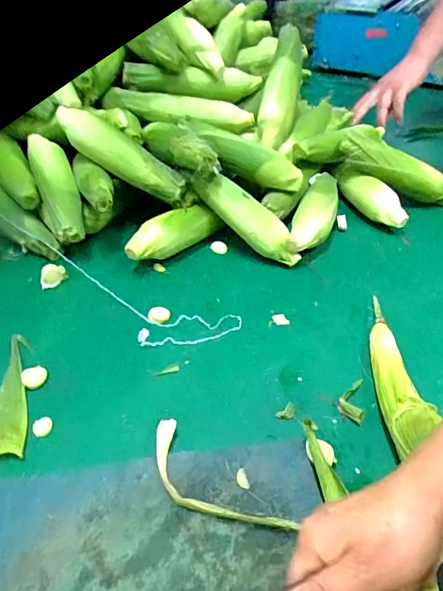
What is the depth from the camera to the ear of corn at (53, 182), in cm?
66.8
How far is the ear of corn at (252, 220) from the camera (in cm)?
66.7
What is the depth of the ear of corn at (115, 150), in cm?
67.6
